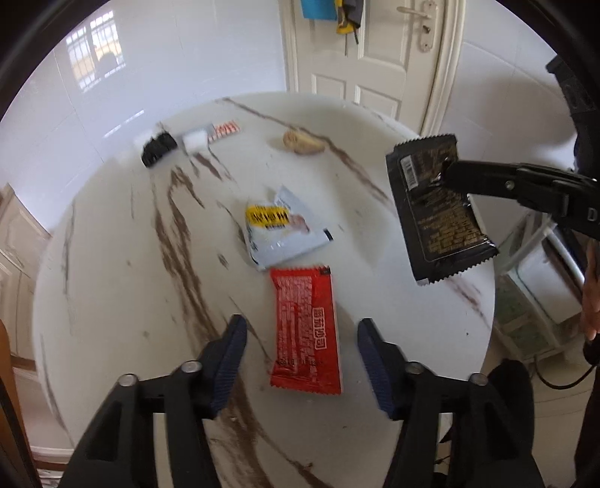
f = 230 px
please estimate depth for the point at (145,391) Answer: I'd estimate 6.3 centimeters.
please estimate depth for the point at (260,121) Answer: I'd estimate 28.9 centimeters.
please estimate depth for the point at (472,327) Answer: I'd estimate 13.6 centimeters.
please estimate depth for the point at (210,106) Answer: I'd estimate 34.3 centimeters.
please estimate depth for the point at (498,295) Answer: I'd estimate 60.9 centimeters.
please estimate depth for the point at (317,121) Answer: I'd estimate 28.2 centimeters.
